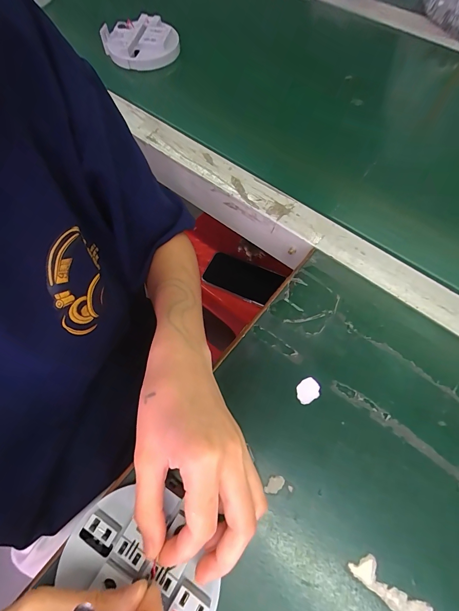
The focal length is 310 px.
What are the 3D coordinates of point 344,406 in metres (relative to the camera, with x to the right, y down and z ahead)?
(0.094, 0.083, 0.252)

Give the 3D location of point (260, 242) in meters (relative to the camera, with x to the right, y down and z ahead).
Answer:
(0.037, -0.075, 0.366)

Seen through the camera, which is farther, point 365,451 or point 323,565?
point 365,451

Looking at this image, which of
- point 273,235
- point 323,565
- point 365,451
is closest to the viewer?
point 323,565

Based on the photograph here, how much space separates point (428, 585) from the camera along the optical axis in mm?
205

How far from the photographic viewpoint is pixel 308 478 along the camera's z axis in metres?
0.231

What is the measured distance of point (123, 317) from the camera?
31.4cm

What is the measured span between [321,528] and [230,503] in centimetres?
8.5

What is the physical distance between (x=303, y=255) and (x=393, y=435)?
0.186 meters

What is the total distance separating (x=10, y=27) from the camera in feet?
0.546

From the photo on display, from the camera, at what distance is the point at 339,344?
0.891 ft

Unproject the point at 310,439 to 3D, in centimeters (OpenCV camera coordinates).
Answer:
(6.4, 10.6, 24.3)

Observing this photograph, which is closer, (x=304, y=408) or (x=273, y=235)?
(x=304, y=408)

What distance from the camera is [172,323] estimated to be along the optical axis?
0.245 metres

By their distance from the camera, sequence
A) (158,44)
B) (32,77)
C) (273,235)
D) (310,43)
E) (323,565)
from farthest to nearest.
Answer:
(310,43) > (158,44) > (273,235) > (323,565) > (32,77)

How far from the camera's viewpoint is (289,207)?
0.328 meters

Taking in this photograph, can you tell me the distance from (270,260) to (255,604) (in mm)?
528

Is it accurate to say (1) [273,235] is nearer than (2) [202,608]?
No

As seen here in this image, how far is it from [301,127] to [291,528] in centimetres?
70.7

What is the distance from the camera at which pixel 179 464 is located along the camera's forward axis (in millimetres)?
177

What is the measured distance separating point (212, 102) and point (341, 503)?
96.2cm

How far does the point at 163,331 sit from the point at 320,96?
534 millimetres

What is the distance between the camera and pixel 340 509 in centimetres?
22.3
